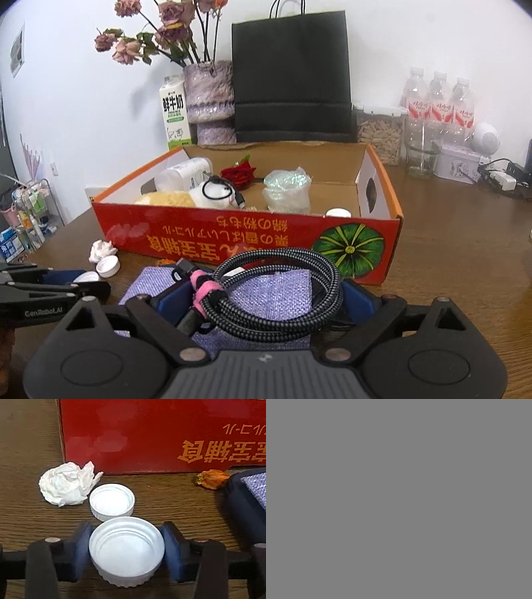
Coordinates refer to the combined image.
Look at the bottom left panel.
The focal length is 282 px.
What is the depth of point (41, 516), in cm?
18.5
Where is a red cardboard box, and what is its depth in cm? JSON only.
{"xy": [168, 436], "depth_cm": 20.1}
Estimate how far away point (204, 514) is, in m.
0.193
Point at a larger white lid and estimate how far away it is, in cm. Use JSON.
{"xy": [127, 555], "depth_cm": 13.2}
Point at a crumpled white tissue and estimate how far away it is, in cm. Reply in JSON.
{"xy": [70, 484], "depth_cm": 19.0}
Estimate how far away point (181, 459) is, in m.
0.215
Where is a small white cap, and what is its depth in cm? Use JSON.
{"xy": [112, 501], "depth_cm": 18.6}
